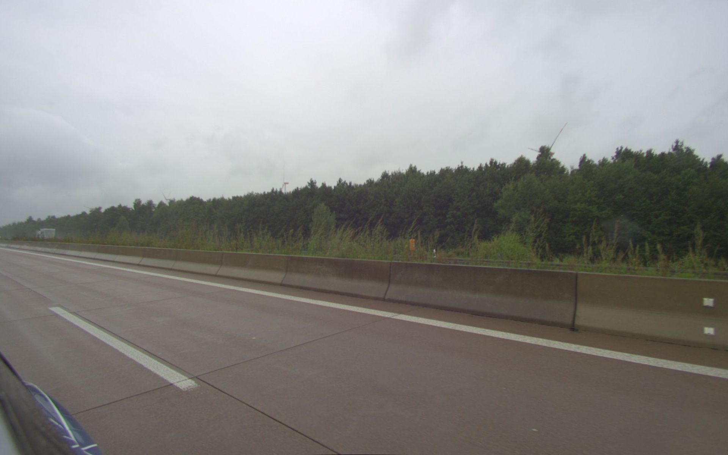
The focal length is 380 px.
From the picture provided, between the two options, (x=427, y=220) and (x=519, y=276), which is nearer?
(x=519, y=276)

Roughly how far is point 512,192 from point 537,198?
514cm

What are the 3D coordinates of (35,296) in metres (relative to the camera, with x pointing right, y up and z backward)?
(-7.84, -1.66, -9.17)

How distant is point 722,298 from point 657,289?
0.62 metres

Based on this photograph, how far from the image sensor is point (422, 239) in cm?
1017

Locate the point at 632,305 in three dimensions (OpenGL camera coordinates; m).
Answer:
(3.77, -1.06, -5.20)

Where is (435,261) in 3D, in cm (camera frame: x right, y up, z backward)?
(171, -75, -840)

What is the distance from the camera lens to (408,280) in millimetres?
7628

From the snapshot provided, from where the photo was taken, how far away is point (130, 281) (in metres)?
11.7

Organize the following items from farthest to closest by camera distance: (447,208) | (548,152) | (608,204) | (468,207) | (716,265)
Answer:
(548,152), (447,208), (468,207), (608,204), (716,265)

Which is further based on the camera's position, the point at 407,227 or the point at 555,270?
the point at 407,227

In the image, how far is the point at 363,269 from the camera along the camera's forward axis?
8.49m

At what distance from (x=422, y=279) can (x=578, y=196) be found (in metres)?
46.9

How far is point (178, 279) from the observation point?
12183 mm

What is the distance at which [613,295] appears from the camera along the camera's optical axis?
5375mm

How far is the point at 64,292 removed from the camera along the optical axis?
9808 mm

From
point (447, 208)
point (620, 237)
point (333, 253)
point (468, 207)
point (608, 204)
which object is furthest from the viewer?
point (447, 208)

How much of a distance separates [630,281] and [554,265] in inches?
44.7

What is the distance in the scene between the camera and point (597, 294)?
18.1ft

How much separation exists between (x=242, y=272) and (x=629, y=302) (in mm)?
9711

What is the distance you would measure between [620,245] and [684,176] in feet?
165

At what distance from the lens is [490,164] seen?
2726 inches

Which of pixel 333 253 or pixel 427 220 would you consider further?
pixel 427 220
